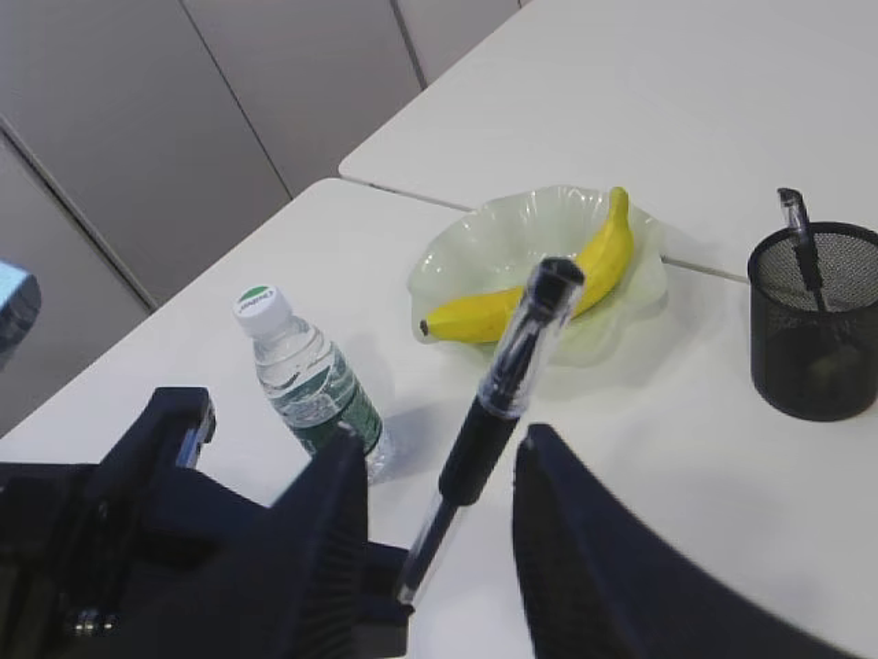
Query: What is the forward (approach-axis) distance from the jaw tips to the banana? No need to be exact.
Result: Approx. 39 centimetres
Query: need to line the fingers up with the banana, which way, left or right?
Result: Right
